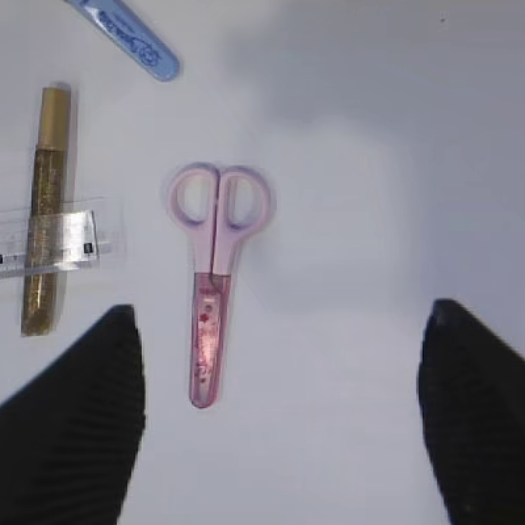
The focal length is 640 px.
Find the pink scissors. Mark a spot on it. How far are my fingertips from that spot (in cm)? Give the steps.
Where the fingertips would meet: pixel (277, 320), depth: about 12.1 cm
Pink scissors: pixel (215, 235), depth: about 32.9 cm
Forward = object depth - fingertip depth = 32.9 - 12.1 = 20.8 cm
Right of the fingertips: about -3.4 cm
Down from the fingertips: about 0.0 cm
Distance = sqrt(forward^2 + right^2 + down^2) = sqrt(20.8^2 + (-3.4)^2 + 0.0^2) = 21.1 cm
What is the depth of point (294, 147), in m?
0.326
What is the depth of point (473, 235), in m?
0.314
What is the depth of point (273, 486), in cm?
33.1
